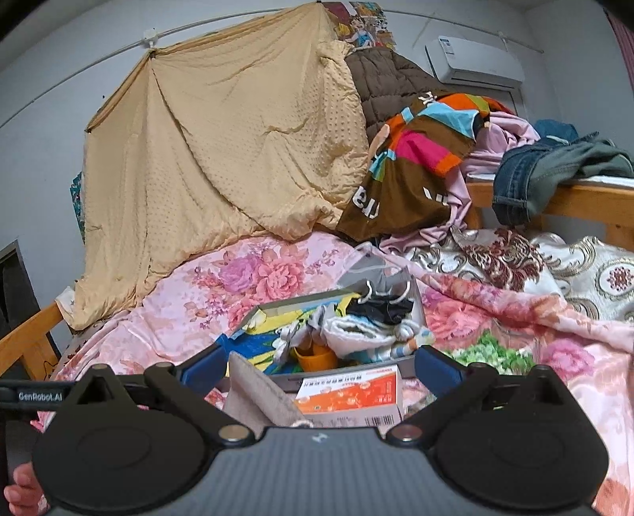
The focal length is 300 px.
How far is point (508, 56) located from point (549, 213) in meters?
1.85

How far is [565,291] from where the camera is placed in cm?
28.8

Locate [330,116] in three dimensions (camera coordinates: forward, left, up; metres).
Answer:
(0.845, -0.040, 0.441)

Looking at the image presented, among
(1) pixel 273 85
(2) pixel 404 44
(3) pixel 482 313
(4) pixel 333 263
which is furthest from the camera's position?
(2) pixel 404 44

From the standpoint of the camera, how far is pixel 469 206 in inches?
23.85

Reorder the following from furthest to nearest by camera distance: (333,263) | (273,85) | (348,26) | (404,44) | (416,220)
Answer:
1. (404,44)
2. (348,26)
3. (273,85)
4. (333,263)
5. (416,220)

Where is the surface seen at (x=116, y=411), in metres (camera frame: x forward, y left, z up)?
(0.052, 0.049, -0.036)

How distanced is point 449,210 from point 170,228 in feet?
2.62

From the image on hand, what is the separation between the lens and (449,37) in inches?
47.24

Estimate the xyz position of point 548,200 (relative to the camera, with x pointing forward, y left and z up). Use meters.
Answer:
(0.363, -0.376, 0.101)

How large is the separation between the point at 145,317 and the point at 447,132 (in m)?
0.87

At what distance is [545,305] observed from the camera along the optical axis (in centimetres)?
28.6

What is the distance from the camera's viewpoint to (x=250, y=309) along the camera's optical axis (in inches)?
26.46

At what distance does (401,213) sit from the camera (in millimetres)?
653

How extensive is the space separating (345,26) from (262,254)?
4.272 ft

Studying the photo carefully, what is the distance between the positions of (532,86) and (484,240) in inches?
88.73

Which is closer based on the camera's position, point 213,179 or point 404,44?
point 213,179

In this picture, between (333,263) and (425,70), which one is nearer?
(333,263)

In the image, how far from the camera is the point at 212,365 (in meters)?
0.11

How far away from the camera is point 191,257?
2.686ft

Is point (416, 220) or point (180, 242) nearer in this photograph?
point (416, 220)

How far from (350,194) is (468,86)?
134.8cm

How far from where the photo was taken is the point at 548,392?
0.201 ft
